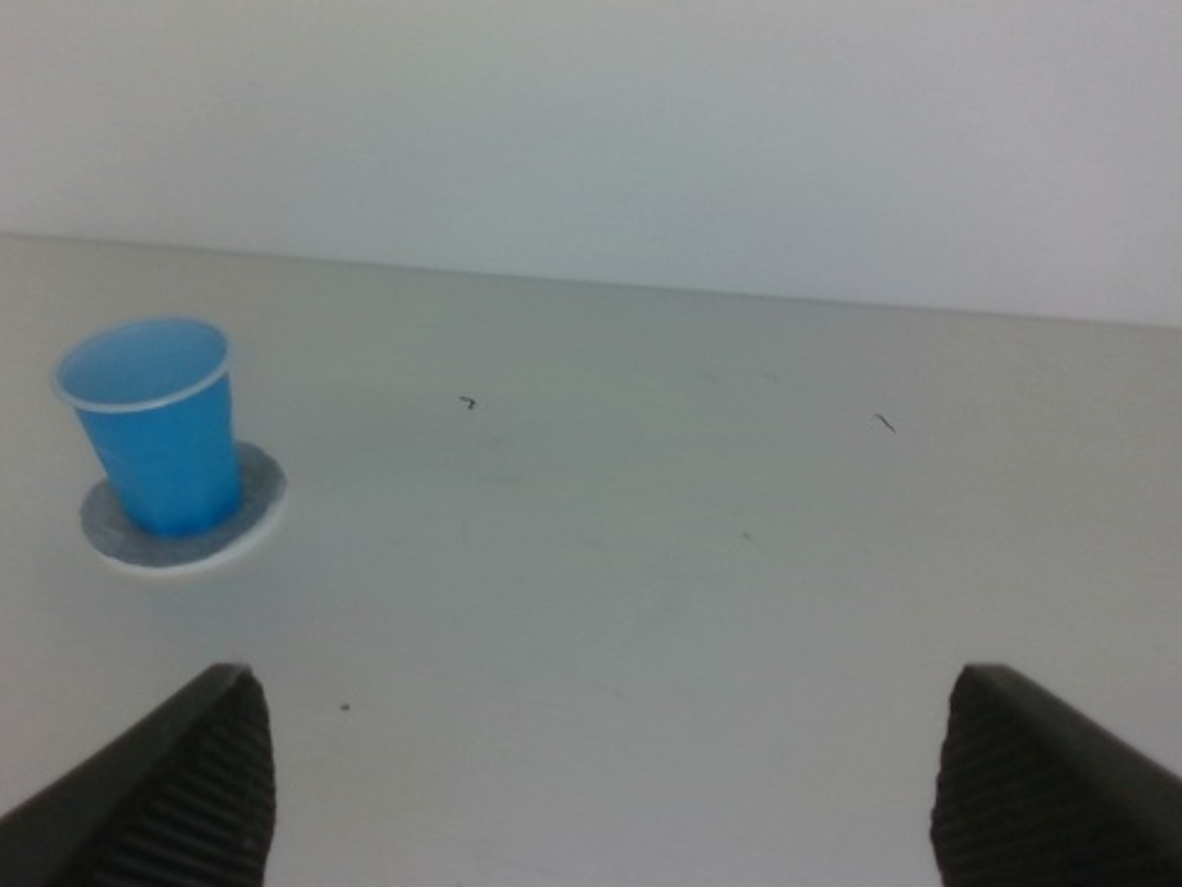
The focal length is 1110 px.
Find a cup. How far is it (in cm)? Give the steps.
Location: (144, 378)
Endpoints: (139, 322), (154, 533)
Size in pixels = √((154 - 139)² + (533 - 322)²) = 212 px
True size ≈ 9.1 cm
Depth = focal length · true size / size in pixels = 1110 · 9.1 / 212 = 47.6 cm
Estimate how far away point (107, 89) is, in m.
0.665
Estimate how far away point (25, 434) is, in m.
0.559
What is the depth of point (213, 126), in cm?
66.4
